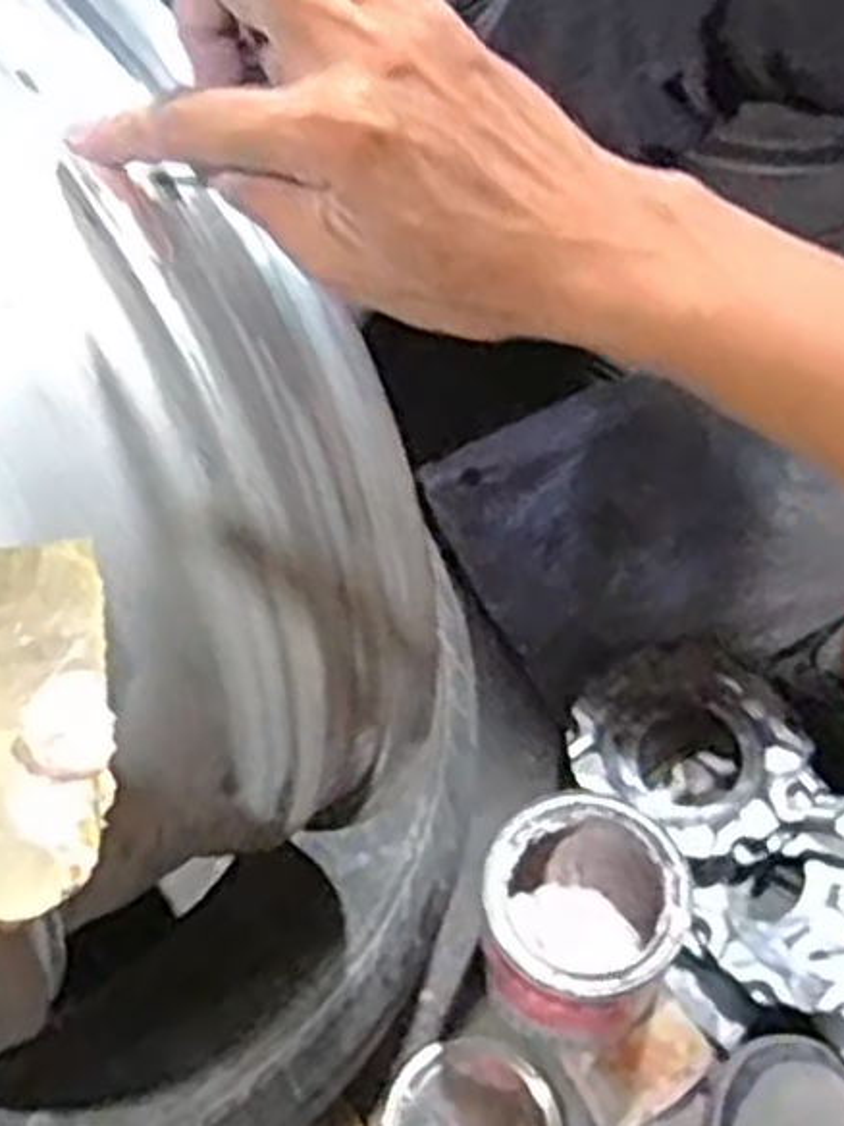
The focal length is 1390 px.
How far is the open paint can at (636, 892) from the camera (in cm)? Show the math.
Endpoints: (585, 791), (585, 1048)
Actual span ≈ 14.5 cm
Span in the image = 1048 - 791 = 257 px
Distance = focal length · actual span / span in the image = 1390 · 14.5 / 257 = 78.4 cm
